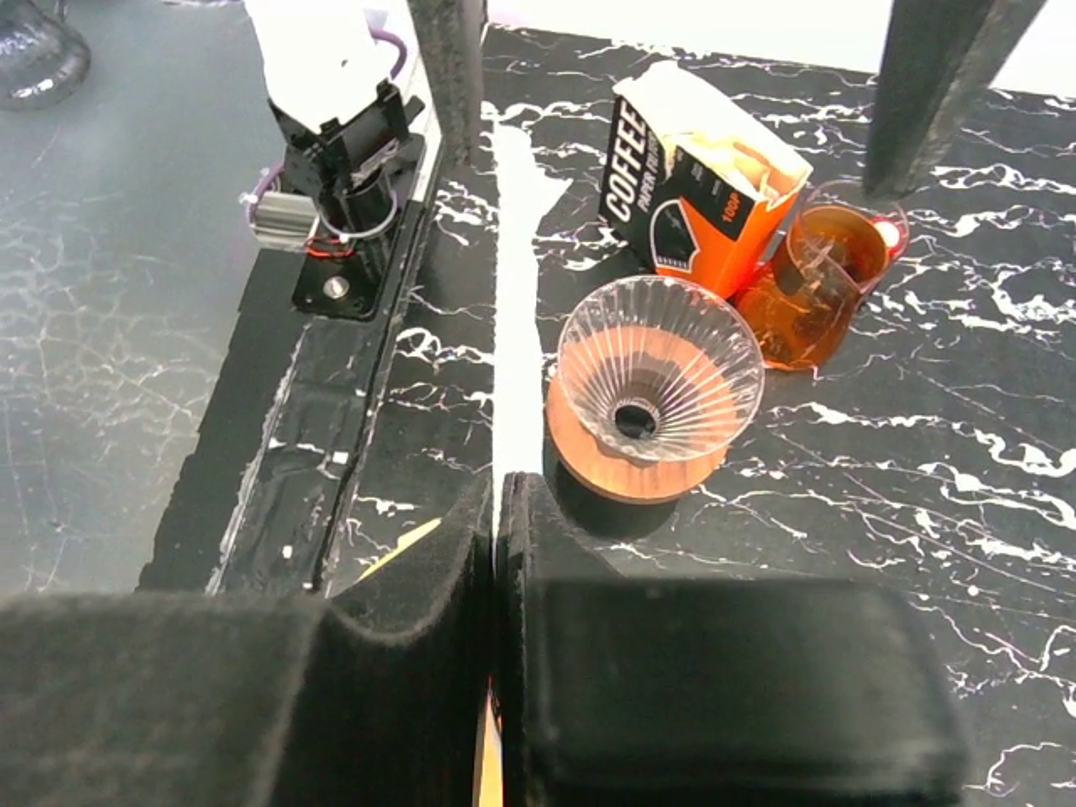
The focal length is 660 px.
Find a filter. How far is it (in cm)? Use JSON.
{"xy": [659, 360], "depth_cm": 36.1}
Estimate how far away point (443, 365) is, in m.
0.52
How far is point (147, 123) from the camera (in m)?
0.62
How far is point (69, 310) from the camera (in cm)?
53.9
